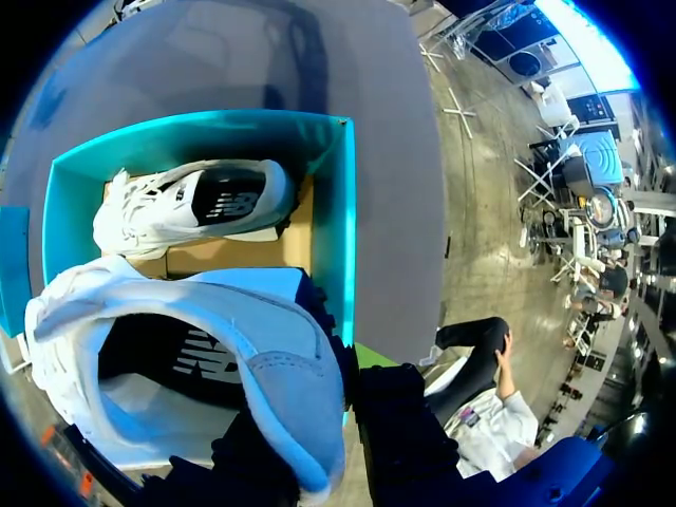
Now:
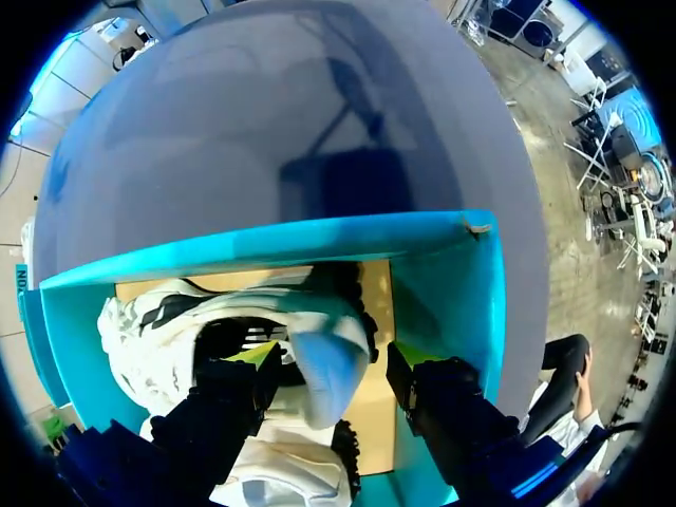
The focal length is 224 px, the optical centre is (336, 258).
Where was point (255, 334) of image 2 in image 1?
[223, 197]
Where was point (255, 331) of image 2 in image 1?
[224, 195]
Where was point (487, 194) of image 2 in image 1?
[392, 152]
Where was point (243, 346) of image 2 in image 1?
[214, 206]
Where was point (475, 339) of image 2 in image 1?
[342, 166]
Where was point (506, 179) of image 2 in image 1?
[411, 146]
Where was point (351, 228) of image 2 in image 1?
[296, 115]
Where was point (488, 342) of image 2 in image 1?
[345, 163]
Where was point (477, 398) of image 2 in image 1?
on the gripper
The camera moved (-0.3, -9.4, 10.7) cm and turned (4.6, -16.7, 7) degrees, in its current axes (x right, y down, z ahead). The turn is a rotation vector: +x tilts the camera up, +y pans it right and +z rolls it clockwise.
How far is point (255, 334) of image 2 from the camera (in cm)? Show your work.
Match in image 1: (223, 197)
Lens distortion: too large to triangulate
Depth by eye ≈ 15.1 cm
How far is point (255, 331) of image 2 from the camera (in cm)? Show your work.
Match in image 1: (224, 195)
Lens distortion: too large to triangulate
Depth by eye ≈ 15.1 cm
